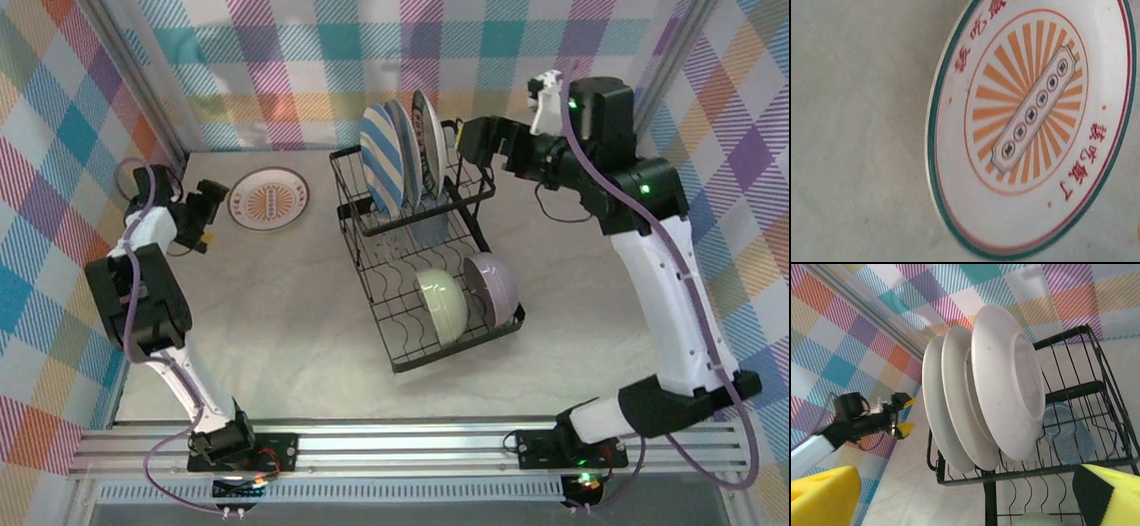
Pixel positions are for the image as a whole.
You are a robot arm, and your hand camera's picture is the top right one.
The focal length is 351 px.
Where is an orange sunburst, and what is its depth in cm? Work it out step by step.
Position in the image: (1032, 103)
Edges: (1021, 187), (1035, 22)
Span in pixels = √((1035 - 1021)² + (187 - 22)²) = 166 px
Actual span ≈ 11.3 cm
Distance from the camera = focal length · actual span / span in pixels = 351 · 11.3 / 166 = 23.9 cm
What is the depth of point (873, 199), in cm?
17.5
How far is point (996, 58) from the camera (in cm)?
20.9
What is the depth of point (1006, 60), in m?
0.21
